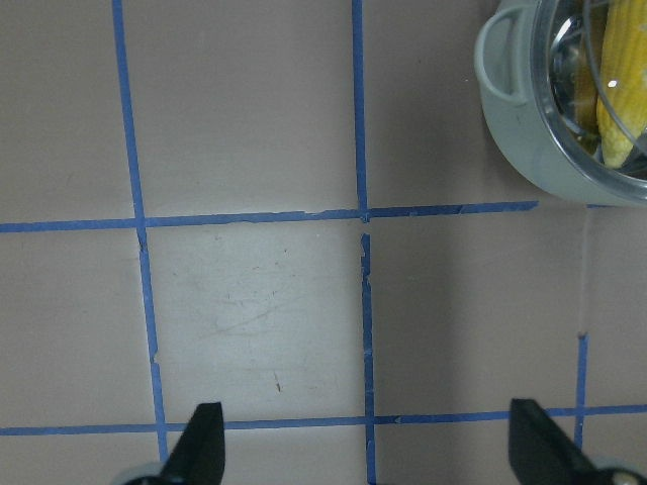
### Is the lid left or right of the gripper, and by how much? Measure in mm.
227mm right

### Should the end effector go left or right so it's aligned with the corn @ (623, 68)?
right

### Along the approach axis, how far is the lid ahead of the jaws? Measure in mm.
around 281mm

### Tell me the distance from the camera to the corn @ (623, 68). Measure in mm.
around 391mm

